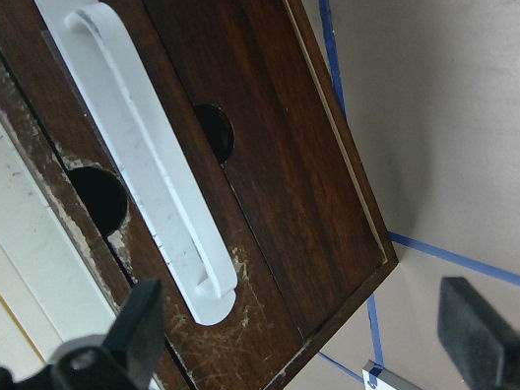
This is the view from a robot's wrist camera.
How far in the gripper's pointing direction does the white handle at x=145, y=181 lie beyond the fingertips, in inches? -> 3 inches
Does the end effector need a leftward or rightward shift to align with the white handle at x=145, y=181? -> left
